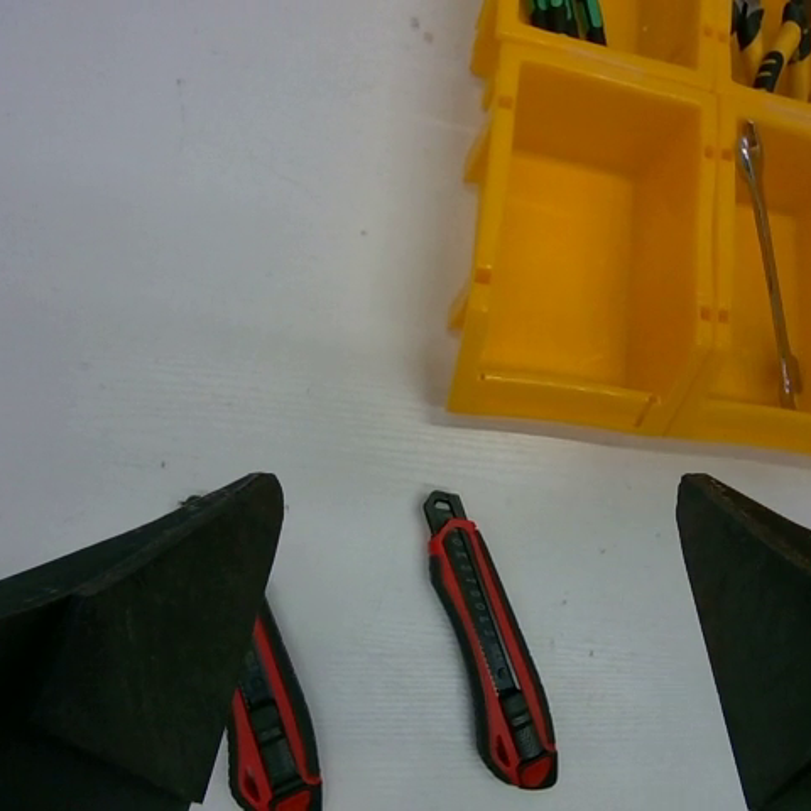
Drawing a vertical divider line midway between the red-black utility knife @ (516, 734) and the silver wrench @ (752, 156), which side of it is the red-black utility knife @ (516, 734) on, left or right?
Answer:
Left.
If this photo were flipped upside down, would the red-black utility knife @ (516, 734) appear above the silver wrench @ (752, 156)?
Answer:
Yes.
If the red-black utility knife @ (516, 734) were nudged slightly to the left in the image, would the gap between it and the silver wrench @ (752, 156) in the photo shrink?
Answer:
No.
